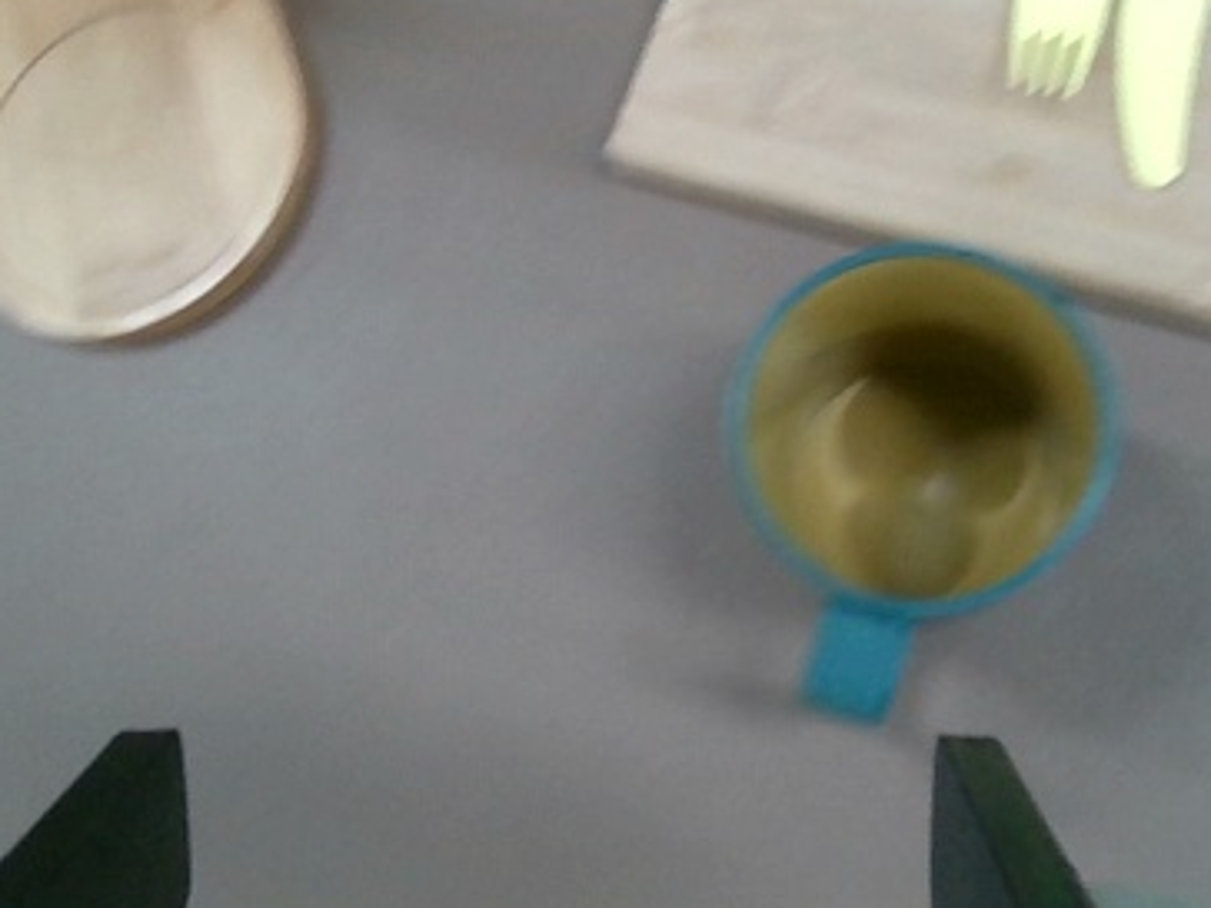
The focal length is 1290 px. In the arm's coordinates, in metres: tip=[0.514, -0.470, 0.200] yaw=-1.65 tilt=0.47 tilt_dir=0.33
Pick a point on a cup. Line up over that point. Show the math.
Cup: pixel (923, 440)
Spot straight below the gripper: (757, 789)
Gap right in the picture: about 0.053 m
Gap up in the picture: about 0.090 m
Picture right, in the arm's axes = (cos(yaw), sin(yaw)) = (cos(-1.65), sin(-1.65)) = (-0.079, -0.997)
Picture up, in the arm's axes = (-sin(yaw), cos(yaw)) = (0.997, -0.079)
Move = gap right * picture right + gap up * picture up = 0.053 * (-0.079, -0.997) + 0.090 * (0.997, -0.079) = (0.086, -0.060) m
Target = tip + move = (0.514, -0.470) + (0.086, -0.060) = (0.600, -0.530) m
Length of the move = sqrt(0.086^2 + (-0.060)^2) = 0.105 m
Lined up before the move (within 0.02 m)? 0.105 >= 0.02, so no
